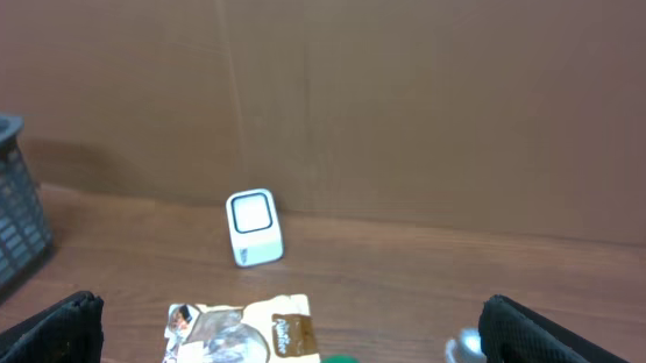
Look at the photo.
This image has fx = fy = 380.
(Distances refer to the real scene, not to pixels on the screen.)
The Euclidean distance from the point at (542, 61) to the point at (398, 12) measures 22.0 cm.
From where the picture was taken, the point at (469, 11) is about 53.7 cm away.
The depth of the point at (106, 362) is 56.0 cm.
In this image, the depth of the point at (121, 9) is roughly 63.0 cm.
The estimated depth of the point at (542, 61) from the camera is 55.9 cm.
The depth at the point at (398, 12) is 55.4 cm.
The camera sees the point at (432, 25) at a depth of 55.7 cm.
